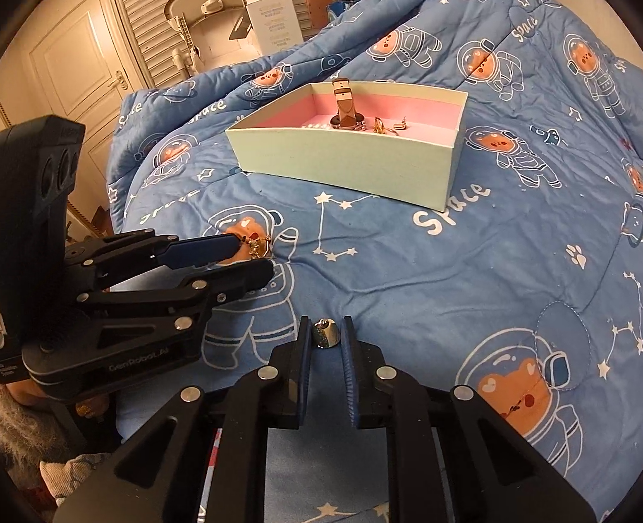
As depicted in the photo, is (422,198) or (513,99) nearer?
(422,198)

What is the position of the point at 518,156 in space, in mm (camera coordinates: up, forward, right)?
(102, 178, 193)

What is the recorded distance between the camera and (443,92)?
0.198 meters

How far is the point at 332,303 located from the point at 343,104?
7.86 inches

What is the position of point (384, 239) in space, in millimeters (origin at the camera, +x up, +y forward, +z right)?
(13, 151, 38)

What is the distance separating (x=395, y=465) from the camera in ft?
0.150

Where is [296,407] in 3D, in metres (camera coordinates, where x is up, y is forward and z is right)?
(-0.045, 0.069, -0.008)

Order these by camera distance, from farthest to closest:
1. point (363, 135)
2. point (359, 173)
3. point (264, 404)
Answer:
point (359, 173) → point (363, 135) → point (264, 404)

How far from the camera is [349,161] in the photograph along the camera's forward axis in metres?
0.165

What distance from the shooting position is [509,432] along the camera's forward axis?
0.044 m

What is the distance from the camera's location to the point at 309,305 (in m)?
0.134

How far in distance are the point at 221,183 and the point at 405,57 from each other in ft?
1.028

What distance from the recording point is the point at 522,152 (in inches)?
7.14

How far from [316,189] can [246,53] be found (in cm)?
132.4

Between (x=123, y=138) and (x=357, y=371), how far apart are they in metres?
0.487

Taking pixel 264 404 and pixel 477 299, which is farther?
pixel 477 299

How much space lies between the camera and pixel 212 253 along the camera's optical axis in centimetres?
15.7

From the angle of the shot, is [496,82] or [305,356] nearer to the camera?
[305,356]

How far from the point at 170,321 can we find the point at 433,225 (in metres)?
0.153

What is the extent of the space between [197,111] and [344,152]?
33.4cm

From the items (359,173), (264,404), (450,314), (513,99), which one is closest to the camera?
(264,404)

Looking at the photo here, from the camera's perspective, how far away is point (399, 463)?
0.045m

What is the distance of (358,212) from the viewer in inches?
6.67
